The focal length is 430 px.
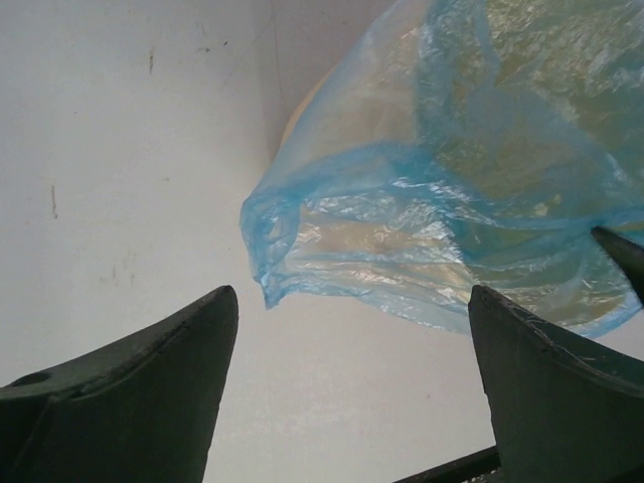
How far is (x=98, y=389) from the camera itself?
7.3 centimetres

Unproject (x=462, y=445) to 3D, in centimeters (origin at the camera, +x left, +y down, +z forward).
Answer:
(-17.4, 25.3, 52.0)

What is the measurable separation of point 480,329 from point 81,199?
336mm

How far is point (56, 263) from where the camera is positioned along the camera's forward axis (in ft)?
1.16

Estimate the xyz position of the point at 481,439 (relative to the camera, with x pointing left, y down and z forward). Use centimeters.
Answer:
(-20.4, 25.2, 53.3)

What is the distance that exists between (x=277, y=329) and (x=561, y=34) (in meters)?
0.33

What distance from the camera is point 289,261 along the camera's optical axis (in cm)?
20.8

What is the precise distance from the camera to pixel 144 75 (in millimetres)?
377

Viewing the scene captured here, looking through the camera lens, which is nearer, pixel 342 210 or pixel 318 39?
pixel 342 210

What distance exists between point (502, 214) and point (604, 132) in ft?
0.29

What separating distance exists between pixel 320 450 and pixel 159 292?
228 mm

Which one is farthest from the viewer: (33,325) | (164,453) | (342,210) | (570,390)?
(33,325)

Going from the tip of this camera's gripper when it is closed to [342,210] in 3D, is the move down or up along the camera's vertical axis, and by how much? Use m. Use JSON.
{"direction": "up", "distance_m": 0.032}

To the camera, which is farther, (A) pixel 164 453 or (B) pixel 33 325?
(B) pixel 33 325

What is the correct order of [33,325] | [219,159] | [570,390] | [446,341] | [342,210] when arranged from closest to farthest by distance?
[570,390] → [342,210] → [33,325] → [219,159] → [446,341]

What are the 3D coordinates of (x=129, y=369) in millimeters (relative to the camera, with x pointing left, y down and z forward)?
(36, 24, 83)

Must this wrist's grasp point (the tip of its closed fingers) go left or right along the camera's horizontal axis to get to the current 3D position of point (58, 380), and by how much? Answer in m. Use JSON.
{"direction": "left", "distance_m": 0.055}

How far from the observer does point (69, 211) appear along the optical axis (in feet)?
1.17

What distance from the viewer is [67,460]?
0.218 feet

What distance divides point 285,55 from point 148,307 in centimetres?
26.7

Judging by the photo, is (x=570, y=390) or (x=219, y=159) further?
(x=219, y=159)

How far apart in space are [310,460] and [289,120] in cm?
34.2

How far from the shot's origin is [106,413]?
0.246ft

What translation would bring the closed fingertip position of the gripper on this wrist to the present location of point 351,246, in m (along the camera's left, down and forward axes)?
(-0.004, -0.016, 0.059)

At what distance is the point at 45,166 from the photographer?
0.35 meters

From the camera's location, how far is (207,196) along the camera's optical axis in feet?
1.31

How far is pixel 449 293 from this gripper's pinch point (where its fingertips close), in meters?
0.09
